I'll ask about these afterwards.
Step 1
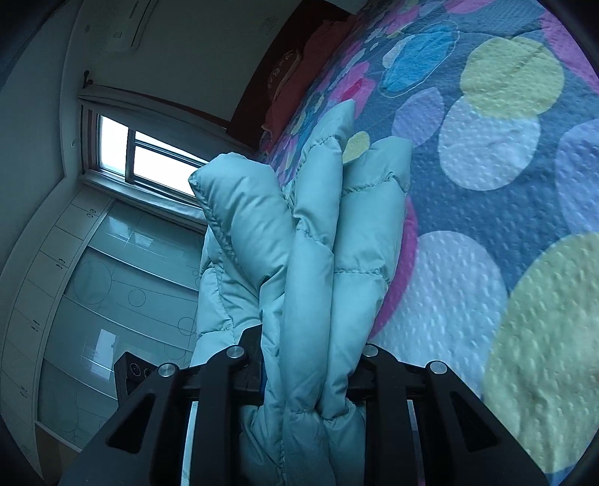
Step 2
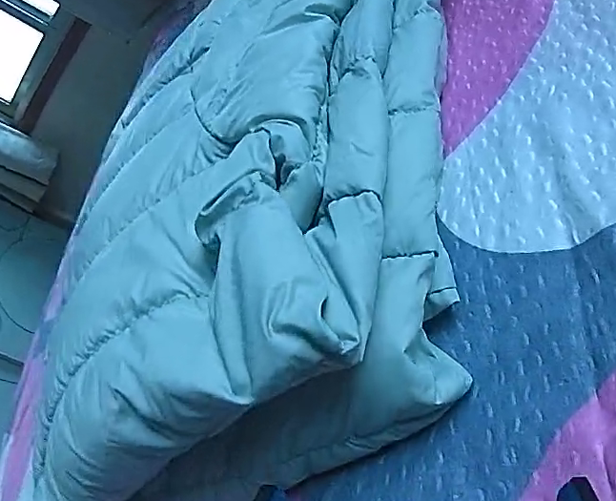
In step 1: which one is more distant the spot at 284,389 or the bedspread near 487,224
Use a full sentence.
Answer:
When the spot at 284,389 and the bedspread near 487,224 are compared by camera distance, the farther is the bedspread near 487,224.
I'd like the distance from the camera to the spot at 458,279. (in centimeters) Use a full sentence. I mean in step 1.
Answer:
The estimated depth of the spot at 458,279 from the camera is 10.3 centimetres.
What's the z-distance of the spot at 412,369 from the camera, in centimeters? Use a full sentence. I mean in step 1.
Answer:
The spot at 412,369 sits 6.9 centimetres from the camera.
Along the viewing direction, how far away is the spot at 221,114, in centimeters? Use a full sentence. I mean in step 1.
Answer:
Along the camera's viewing axis, the spot at 221,114 is 165.2 centimetres out.
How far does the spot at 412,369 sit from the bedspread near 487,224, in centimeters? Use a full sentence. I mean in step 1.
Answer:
The real-world distance between the bedspread near 487,224 and the spot at 412,369 is approximately 8.8 centimetres.
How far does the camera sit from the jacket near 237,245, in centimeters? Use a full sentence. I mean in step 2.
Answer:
The jacket near 237,245 has a depth from the camera of 16.7 centimetres.
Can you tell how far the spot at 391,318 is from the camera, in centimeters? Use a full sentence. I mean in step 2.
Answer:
The spot at 391,318 appears at a camera distance of 16.1 centimetres.
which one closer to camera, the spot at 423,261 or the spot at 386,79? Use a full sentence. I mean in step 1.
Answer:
Between the spot at 386,79 and the spot at 423,261, the nearer to the camera turns out to be the spot at 423,261.
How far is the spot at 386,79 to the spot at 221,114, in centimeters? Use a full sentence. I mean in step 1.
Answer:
Measured in 3D, the distance from the spot at 386,79 to the spot at 221,114 is 187.7 centimetres.
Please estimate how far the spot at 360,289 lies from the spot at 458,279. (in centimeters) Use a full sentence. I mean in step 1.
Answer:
The spot at 360,289 and the spot at 458,279 sit about 6.7 centimetres from each other.
